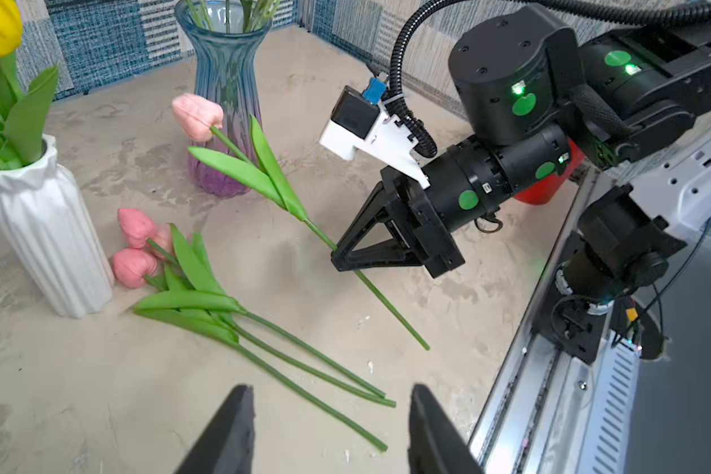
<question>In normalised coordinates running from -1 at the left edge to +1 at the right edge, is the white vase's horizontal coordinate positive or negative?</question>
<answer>negative</answer>
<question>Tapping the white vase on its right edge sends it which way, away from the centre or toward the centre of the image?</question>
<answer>away from the centre</answer>
